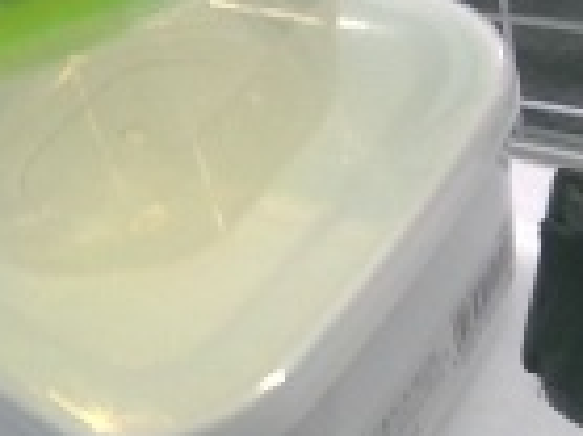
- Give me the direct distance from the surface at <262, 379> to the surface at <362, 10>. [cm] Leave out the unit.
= 8.7
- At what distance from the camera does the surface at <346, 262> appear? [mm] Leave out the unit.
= 145
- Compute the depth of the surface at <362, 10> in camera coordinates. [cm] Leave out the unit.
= 18.9
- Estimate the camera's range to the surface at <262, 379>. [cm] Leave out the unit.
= 13.3
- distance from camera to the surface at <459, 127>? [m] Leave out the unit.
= 0.161
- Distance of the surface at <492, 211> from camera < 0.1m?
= no
